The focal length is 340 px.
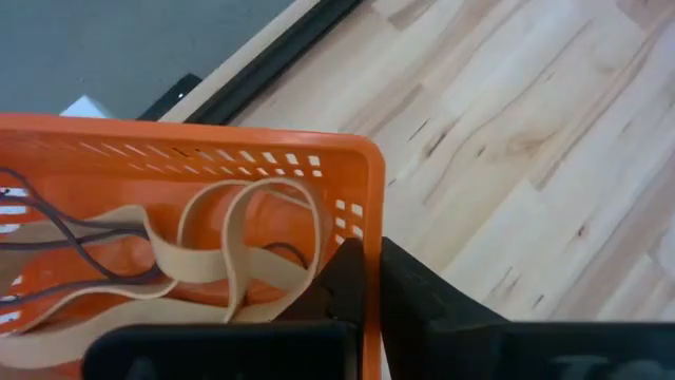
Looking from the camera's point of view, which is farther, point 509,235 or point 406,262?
point 509,235

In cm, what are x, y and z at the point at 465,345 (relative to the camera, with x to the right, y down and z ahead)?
(1.7, 2.0, 4.5)

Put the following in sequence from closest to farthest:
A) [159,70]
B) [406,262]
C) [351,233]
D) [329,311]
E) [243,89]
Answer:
[329,311] → [406,262] → [351,233] → [243,89] → [159,70]

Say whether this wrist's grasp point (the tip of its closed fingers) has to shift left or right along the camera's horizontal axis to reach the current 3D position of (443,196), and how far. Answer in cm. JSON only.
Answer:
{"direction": "right", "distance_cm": 8.4}

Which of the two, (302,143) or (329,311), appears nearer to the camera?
(329,311)

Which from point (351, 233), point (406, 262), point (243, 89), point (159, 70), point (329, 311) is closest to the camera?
point (329, 311)

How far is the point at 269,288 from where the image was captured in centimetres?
14.3

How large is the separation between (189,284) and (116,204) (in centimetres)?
4.7

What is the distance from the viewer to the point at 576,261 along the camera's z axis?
12.29 inches

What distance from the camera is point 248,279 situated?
141 mm

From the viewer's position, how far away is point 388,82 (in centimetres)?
32.4

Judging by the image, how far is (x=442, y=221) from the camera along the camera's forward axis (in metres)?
0.307

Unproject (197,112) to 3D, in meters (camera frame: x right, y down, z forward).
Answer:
(-0.120, -0.068, 0.288)

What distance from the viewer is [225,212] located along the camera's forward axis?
14.7 centimetres

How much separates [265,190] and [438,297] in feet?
0.306

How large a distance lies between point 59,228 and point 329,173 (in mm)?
115

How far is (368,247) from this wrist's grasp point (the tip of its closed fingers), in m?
0.018

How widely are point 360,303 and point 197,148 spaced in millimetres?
70

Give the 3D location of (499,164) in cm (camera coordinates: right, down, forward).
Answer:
(15.0, -2.8, 32.0)

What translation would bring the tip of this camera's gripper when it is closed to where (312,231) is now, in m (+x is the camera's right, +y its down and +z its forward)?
(-0.022, -0.003, 0.037)

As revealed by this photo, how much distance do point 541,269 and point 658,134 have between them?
0.190 metres

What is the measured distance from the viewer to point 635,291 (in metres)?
0.312

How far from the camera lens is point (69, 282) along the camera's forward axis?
141 mm

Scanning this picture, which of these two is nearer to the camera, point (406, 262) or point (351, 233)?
point (406, 262)

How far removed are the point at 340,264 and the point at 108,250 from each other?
0.119 metres

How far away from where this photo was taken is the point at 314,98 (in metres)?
0.315

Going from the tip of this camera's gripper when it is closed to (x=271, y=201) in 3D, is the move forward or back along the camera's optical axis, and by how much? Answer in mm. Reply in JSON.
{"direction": "forward", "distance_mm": 36}
